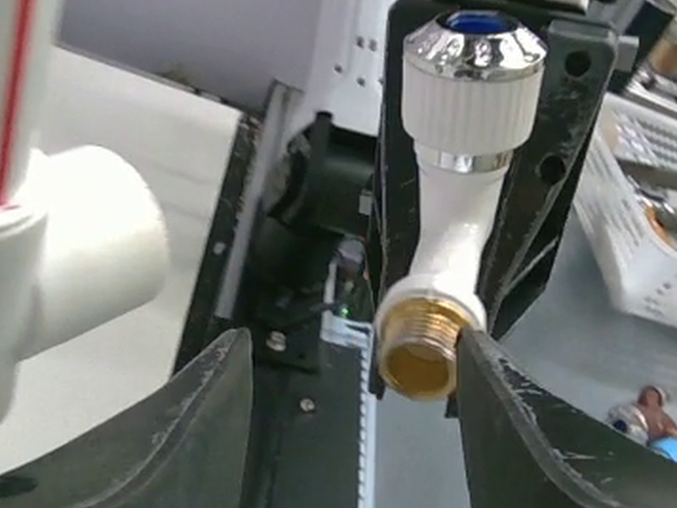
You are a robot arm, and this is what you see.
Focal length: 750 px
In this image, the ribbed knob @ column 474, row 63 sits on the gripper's right.
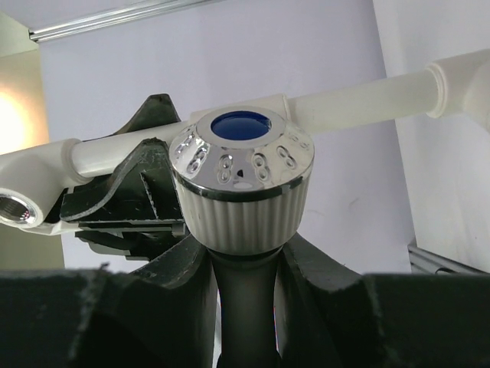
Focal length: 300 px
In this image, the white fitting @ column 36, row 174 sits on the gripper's left.
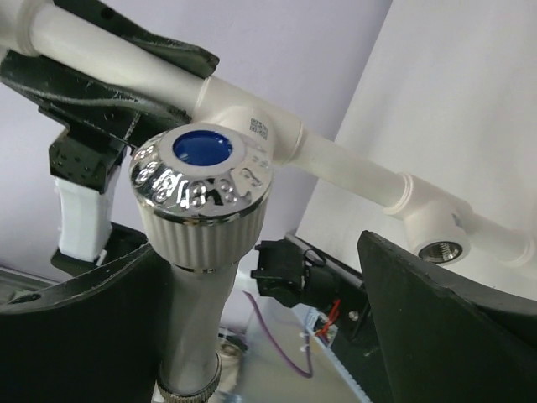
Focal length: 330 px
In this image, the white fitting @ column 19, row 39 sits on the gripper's left.
